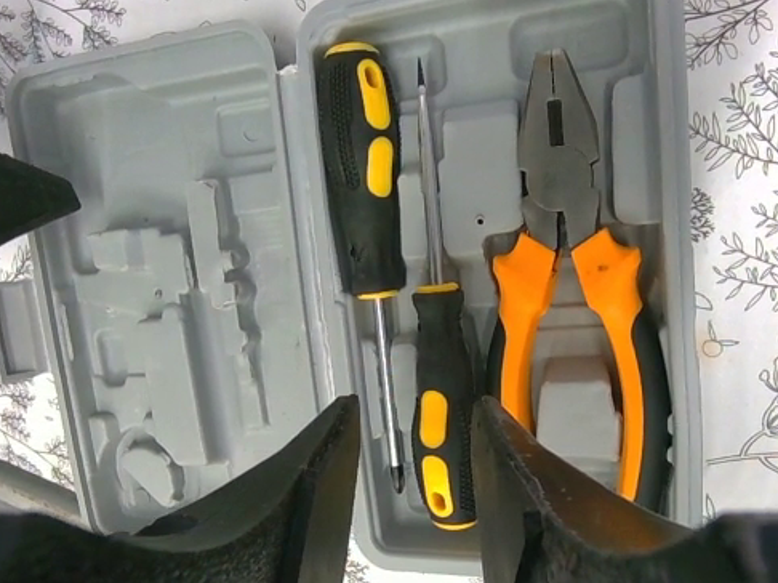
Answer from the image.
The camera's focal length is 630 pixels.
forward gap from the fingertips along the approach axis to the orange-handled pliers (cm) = 8.5
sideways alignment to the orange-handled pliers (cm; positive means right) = 4.4
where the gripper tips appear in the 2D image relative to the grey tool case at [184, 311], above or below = below
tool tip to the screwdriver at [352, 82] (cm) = 11.3
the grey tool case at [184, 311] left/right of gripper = left
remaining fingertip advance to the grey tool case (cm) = 8.5
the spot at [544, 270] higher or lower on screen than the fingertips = higher
